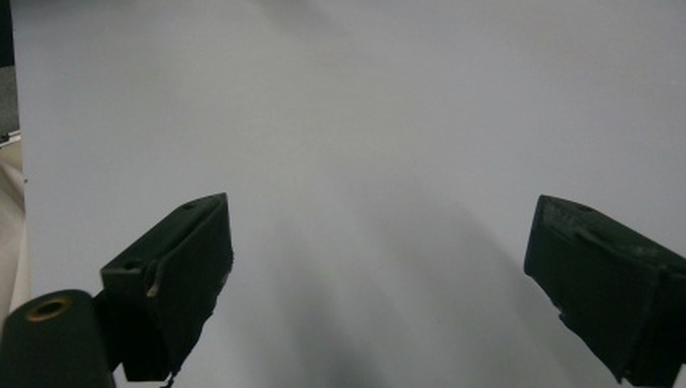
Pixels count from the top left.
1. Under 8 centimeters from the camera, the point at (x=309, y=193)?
No.
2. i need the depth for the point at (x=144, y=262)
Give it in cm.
6.3 centimeters.
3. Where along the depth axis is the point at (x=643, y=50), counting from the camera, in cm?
24.6 centimeters.
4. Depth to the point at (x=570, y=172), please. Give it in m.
0.186 meters.
